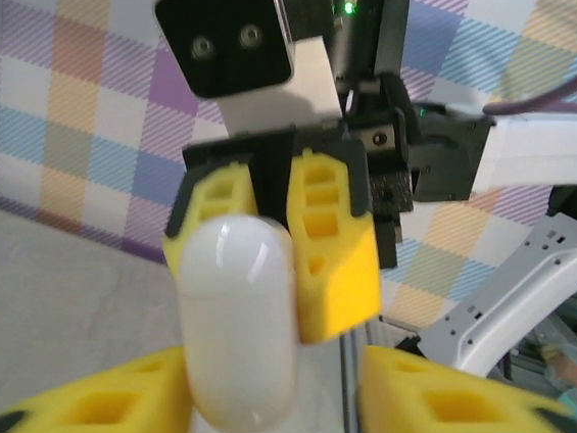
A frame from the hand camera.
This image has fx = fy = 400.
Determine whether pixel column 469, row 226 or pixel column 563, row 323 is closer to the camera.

Going with pixel column 469, row 226.

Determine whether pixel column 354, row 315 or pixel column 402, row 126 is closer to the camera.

Going with pixel column 354, row 315.

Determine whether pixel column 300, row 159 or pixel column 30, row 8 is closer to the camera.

Going with pixel column 300, row 159.

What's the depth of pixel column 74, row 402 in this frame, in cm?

6.4 cm or so.

